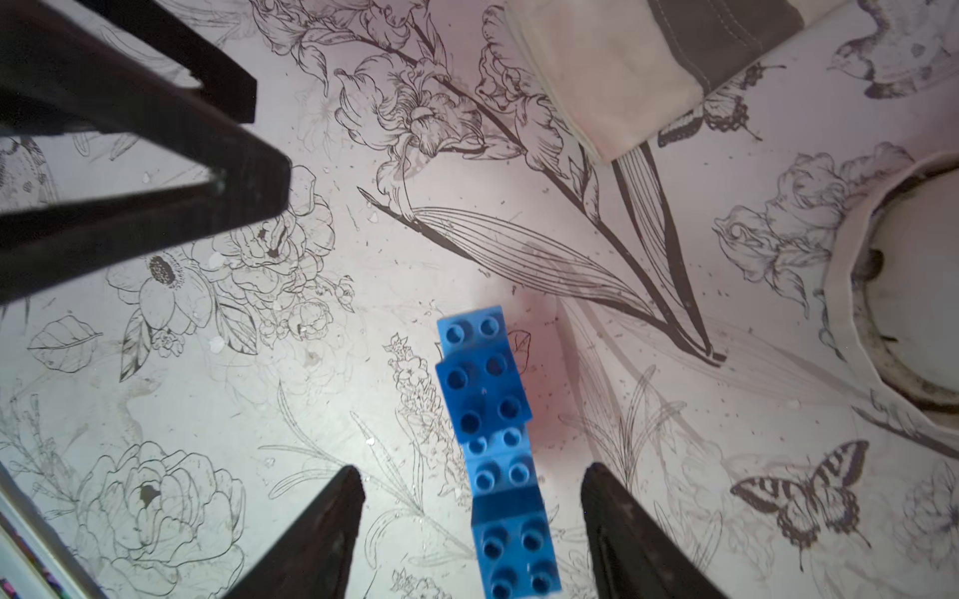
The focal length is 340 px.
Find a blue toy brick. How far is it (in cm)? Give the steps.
Position in the image: (511, 537)
Edge pixels: (477, 552), (550, 538)
Size in pixels = sqrt((550 - 477)^2 + (552 - 538)^2) = 74 px
Real size ≈ 3.0 cm
Distance from the camera = focal length * real size / size in pixels = 340 * 3.0 / 74 = 13.8 cm
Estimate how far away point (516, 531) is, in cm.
13.6
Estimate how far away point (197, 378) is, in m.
0.24
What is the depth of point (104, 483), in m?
0.25
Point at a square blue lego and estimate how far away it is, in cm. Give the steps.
Position in the image: (477, 373)
Edge pixels: (445, 402), (520, 378)
Size in pixels = sqrt((520 - 445)^2 + (402 - 378)^2) = 79 px
Real size ≈ 3.1 cm
Distance from the camera = focal length * real size / size in pixels = 340 * 3.1 / 79 = 13.3 cm
